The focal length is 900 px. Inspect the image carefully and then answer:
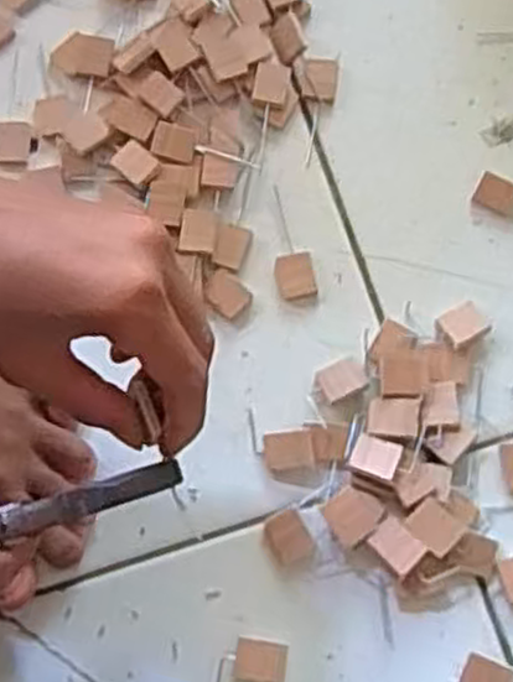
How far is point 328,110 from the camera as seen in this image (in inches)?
20.09

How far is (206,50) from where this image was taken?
504mm

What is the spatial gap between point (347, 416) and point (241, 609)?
0.360 ft

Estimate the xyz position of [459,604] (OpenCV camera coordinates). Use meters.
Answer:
(0.100, 0.128, 0.473)

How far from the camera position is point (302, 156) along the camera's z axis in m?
0.507

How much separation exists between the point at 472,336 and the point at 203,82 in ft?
0.673

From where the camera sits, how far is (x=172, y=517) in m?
0.480

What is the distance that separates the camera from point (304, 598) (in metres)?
0.472

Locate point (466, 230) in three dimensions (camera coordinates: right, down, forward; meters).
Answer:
(0.117, -0.062, 0.501)

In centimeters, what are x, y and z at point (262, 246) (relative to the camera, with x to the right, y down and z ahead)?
(0.3, -5.3, 49.8)

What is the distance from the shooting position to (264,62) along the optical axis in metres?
0.505

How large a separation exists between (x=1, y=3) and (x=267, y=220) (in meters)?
0.213

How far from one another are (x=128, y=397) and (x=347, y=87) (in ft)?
0.820

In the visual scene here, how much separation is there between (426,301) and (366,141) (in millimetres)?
100

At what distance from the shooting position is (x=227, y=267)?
491 millimetres

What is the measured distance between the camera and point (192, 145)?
496 mm

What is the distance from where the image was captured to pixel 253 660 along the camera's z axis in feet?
1.530

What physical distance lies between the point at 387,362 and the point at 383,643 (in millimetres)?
138
